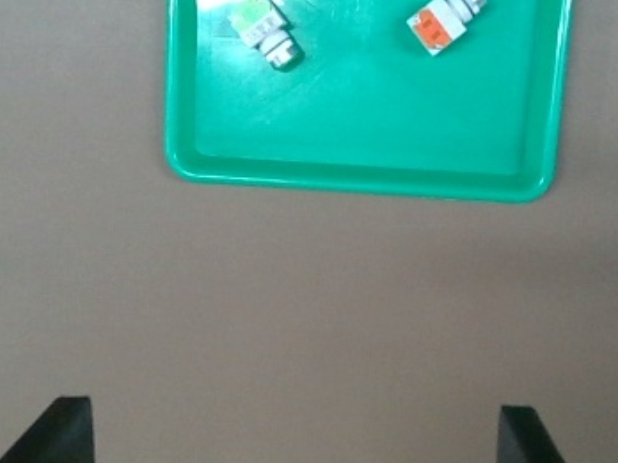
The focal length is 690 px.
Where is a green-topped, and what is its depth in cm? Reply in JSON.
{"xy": [265, 31], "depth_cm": 57.5}
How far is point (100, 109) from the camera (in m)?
0.620
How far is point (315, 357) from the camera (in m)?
0.653
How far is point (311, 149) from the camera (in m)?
0.619
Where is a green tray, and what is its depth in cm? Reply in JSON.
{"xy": [372, 126], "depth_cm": 61.3}
